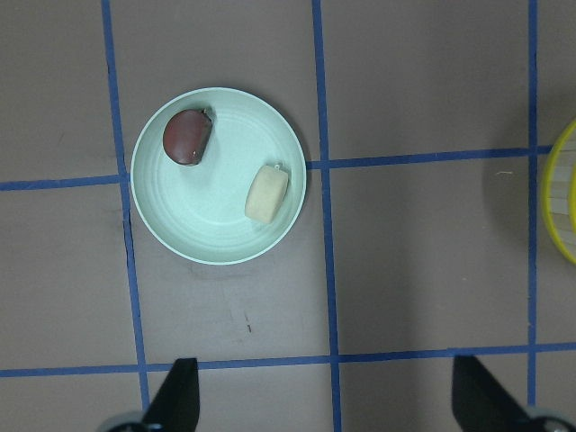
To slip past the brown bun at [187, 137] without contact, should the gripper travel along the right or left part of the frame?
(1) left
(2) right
(2) right
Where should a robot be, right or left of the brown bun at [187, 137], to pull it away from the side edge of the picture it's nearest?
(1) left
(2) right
(2) right
